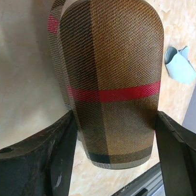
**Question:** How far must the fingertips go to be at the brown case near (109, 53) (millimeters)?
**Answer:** 61

